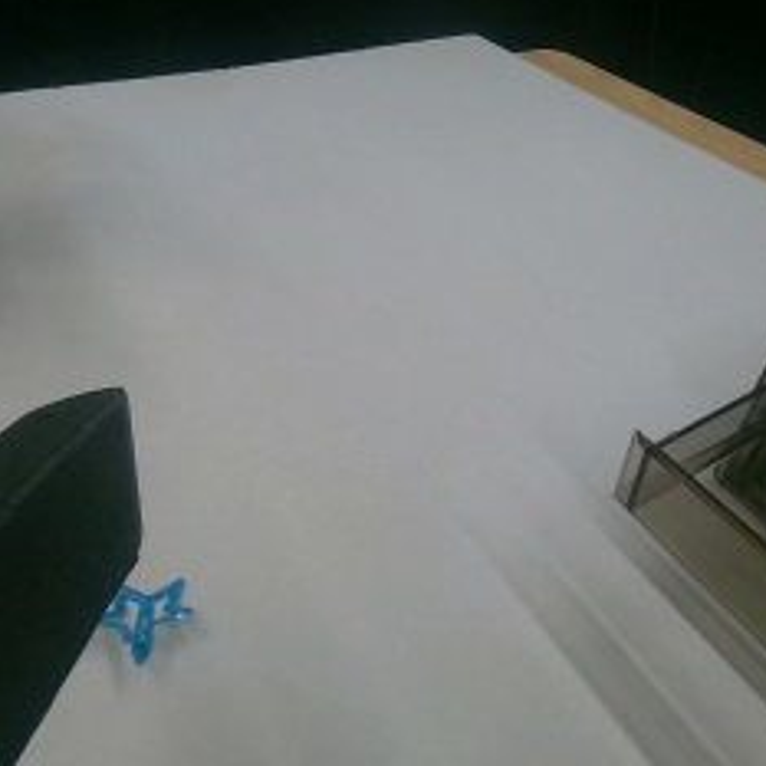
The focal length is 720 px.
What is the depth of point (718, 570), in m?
0.187
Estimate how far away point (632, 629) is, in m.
0.218
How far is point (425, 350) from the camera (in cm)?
31.6
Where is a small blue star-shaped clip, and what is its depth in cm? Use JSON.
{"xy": [162, 609], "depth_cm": 21.6}
